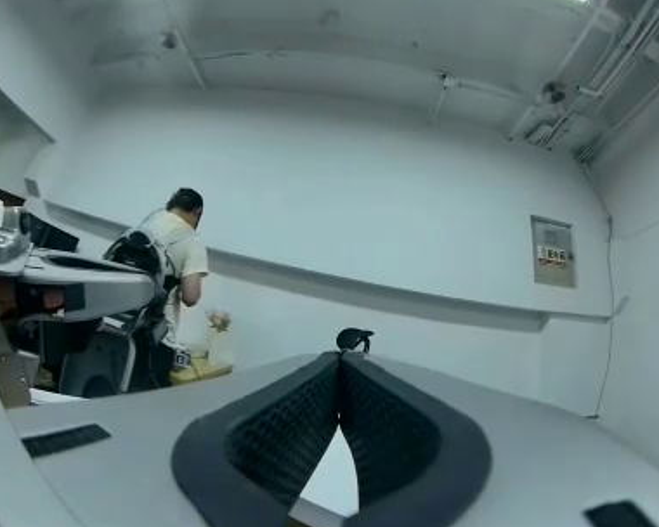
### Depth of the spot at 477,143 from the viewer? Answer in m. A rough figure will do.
1.9 m.

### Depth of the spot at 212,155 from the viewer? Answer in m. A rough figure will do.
2.0 m.

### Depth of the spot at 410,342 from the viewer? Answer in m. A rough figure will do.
1.8 m.

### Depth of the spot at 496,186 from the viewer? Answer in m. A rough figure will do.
1.8 m.

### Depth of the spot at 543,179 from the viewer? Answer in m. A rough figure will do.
1.8 m.

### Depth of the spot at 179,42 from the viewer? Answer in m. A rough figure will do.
1.7 m.

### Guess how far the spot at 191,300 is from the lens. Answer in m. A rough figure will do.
1.2 m.

